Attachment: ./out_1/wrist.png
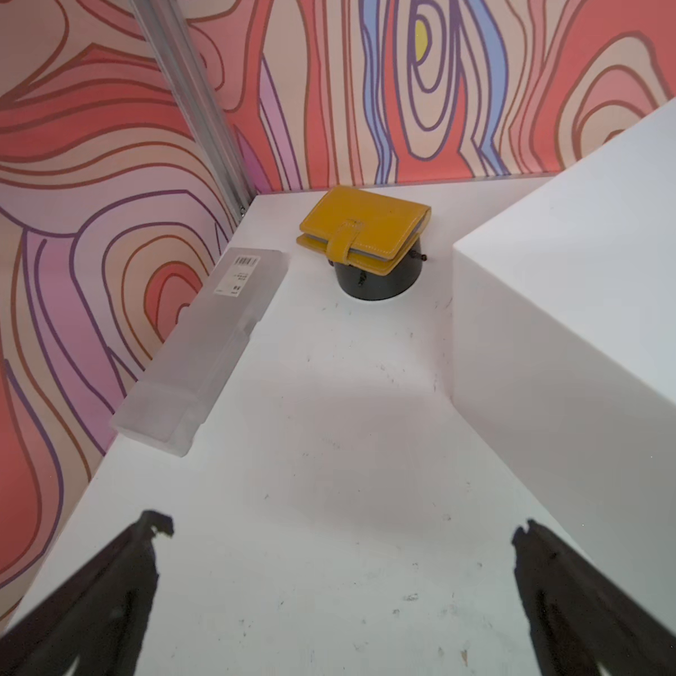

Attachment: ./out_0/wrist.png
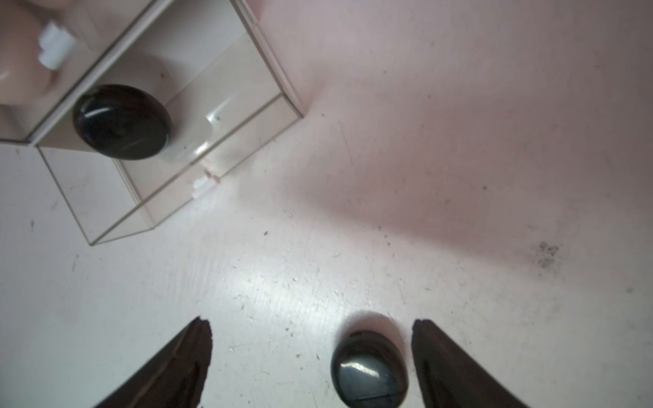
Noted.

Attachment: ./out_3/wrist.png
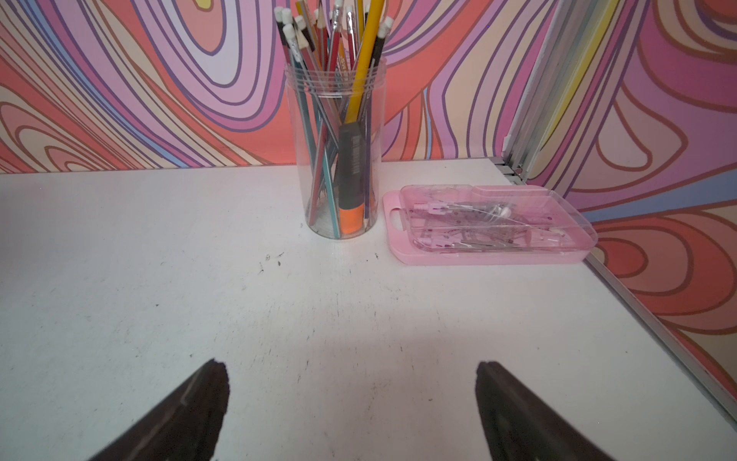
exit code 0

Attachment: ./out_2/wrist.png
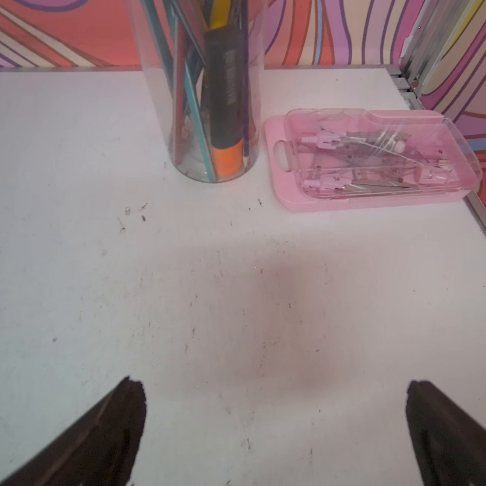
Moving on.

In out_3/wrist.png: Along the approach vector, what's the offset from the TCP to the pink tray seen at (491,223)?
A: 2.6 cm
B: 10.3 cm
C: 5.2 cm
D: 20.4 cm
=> D
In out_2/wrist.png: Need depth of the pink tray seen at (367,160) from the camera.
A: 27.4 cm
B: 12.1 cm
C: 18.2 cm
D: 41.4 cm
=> A
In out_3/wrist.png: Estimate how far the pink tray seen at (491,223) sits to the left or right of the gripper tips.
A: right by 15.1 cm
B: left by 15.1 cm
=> A
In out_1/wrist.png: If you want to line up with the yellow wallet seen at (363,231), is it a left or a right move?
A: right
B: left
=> A
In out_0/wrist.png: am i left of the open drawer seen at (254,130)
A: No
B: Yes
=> A
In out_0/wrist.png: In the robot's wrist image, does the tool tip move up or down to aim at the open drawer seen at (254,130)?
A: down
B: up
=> B
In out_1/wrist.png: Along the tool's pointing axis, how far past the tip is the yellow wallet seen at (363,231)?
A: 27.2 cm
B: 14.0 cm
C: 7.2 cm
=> A
